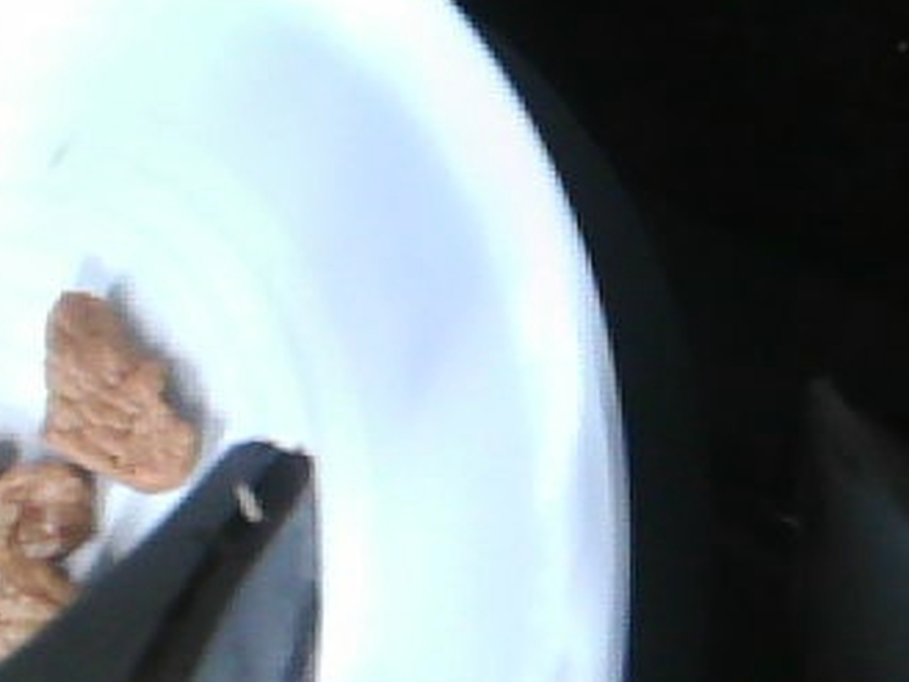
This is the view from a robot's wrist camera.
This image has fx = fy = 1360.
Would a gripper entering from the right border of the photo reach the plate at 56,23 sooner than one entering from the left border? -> no
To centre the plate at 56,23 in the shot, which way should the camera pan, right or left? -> left
